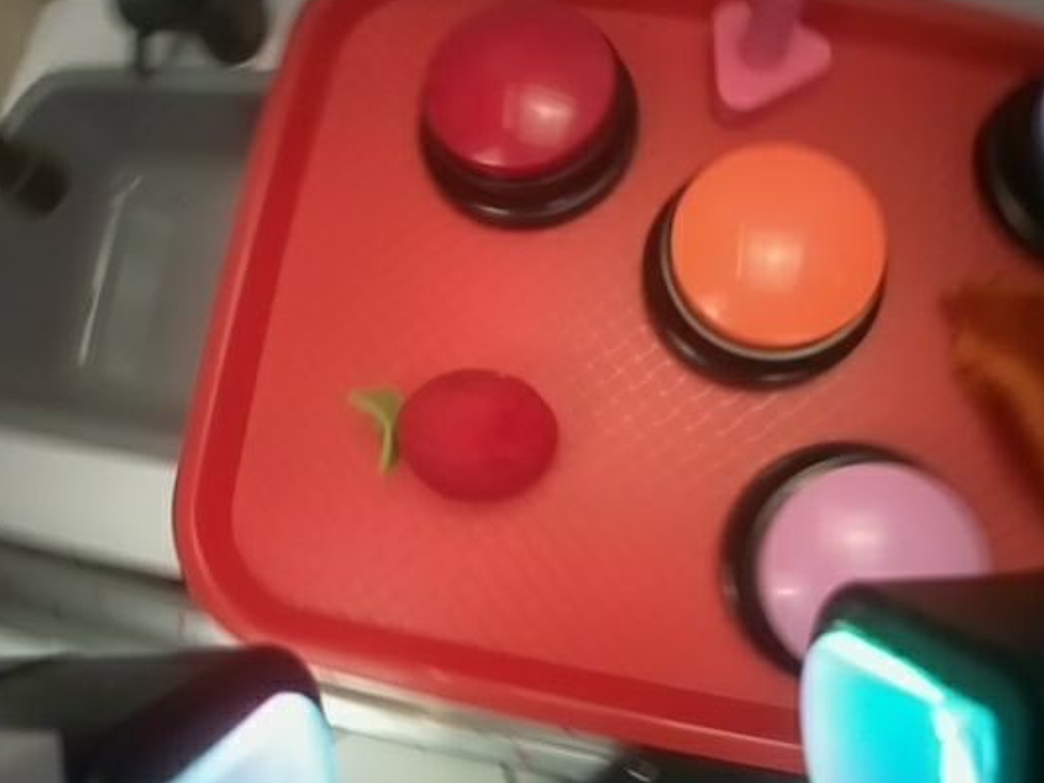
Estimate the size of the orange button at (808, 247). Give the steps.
Actual size ≈ 7.2 cm
Edges: (671, 247), (885, 247)
Apparent size = 885 - 671 = 214 px
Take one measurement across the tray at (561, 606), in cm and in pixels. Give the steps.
Actual size ≈ 29.4 cm
Edges: (227, 265), (972, 406)
Apparent size = sqrt((972 - 227)^2 + (406 - 265)^2) = 758 px
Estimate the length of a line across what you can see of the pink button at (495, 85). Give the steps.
Actual size ≈ 7.1 cm
Edges: (426, 75), (612, 102)
Apparent size = sqrt((612 - 426)^2 + (102 - 75)^2) = 188 px
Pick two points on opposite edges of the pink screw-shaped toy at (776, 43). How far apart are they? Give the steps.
Actual size ≈ 4.3 cm
Edges: (715, 46), (826, 42)
Apparent size = sqrt((826 - 715)^2 + (46 - 42)^2) = 111 px
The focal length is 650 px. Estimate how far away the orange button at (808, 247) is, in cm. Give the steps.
Distance from the camera = focal length * actual size / apparent size = 650 * 7.2 / 214 = 21.9 cm
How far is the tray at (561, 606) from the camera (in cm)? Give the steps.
Distance from the camera = focal length * actual size / apparent size = 650 * 29.4 / 758 = 25.2 cm
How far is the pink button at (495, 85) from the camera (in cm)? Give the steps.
Distance from the camera = focal length * actual size / apparent size = 650 * 7.1 / 188 = 24.5 cm
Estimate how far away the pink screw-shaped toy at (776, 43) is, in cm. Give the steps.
Distance from the camera = focal length * actual size / apparent size = 650 * 4.3 / 111 = 25.2 cm
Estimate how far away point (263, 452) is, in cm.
26.0
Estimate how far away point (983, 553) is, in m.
0.214
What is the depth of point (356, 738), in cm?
25.6
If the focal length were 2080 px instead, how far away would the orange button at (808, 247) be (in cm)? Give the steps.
Distance from the camera = focal length * actual size / apparent size = 2080 * 7.2 / 214 = 70.0 cm
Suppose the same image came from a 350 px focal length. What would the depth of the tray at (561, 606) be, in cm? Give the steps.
Distance from the camera = focal length * actual size / apparent size = 350 * 29.4 / 758 = 13.6 cm
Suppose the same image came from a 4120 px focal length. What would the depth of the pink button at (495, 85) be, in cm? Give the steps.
Distance from the camera = focal length * actual size / apparent size = 4120 * 7.1 / 188 = 155.6 cm
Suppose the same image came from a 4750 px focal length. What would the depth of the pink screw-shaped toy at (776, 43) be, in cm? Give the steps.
Distance from the camera = focal length * actual size / apparent size = 4750 * 4.3 / 111 = 184.0 cm
